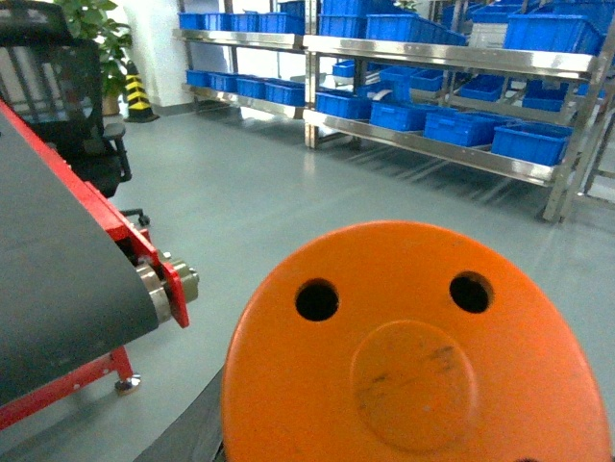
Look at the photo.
How far does the orange cap at <418, 351> lie from the point of view of this shot, in mm? Don't use digits. Seventy-six millimetres.
Okay, the surface at <64, 315> versus the surface at <539, 320>: which one's closer to the camera? The surface at <539, 320>.
Please tell me the depth of the surface at <20, 208> as seen from the camera. [mm] Don't use digits. Six hundred twenty-two millimetres.
